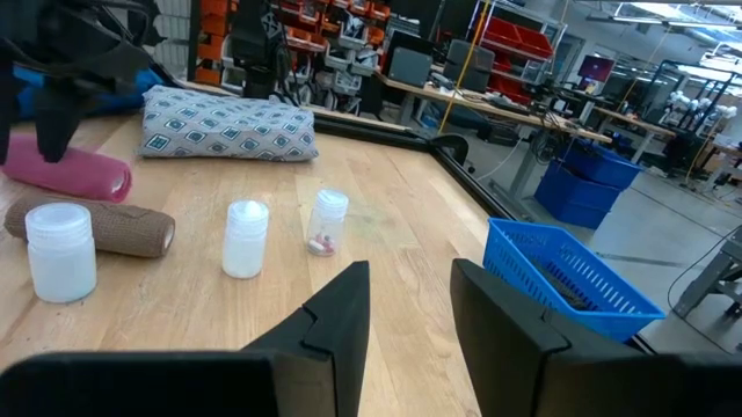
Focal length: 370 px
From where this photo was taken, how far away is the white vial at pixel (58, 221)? About 23.4 centimetres.
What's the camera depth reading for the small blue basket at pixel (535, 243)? About 45.2 centimetres.
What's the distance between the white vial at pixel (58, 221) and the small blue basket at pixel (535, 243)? Best guess: 45.5 centimetres.
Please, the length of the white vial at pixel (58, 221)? 6.8 centimetres, roughly.
